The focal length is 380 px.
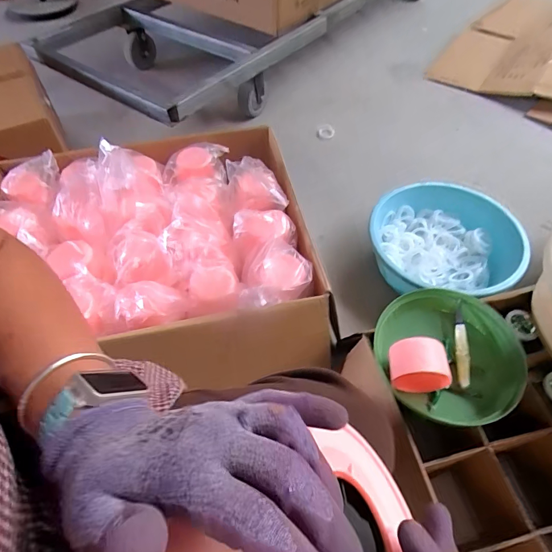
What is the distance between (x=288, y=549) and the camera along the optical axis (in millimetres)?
144

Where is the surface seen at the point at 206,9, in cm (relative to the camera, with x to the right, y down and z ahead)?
(-31.5, -120.3, 173.1)

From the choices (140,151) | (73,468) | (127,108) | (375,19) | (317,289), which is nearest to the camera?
(73,468)

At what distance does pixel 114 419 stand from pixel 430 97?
1585mm

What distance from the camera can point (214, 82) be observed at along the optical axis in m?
1.25

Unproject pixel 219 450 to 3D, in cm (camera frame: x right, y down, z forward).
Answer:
(-2.6, 8.1, 17.7)

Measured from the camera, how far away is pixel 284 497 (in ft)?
0.53

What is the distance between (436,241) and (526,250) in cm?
20.3

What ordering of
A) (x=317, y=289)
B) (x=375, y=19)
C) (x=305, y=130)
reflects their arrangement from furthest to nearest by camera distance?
(x=375, y=19) > (x=305, y=130) > (x=317, y=289)

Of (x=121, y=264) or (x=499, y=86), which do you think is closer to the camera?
(x=121, y=264)

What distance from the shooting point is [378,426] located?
1.180 feet

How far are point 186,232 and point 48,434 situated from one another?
56.3cm

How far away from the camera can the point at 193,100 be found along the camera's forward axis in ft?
3.76

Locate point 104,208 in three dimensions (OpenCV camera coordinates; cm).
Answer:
(-35.5, -14.0, 79.2)

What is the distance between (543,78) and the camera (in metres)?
1.45

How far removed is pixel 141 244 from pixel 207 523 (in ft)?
2.22

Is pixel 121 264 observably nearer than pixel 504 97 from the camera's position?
Yes

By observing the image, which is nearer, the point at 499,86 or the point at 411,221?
the point at 411,221

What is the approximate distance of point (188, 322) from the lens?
0.65 metres

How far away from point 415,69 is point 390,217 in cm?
74.2

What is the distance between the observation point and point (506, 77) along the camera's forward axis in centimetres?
149.7

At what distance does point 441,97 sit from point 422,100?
0.08 metres

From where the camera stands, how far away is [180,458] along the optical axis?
0.17m
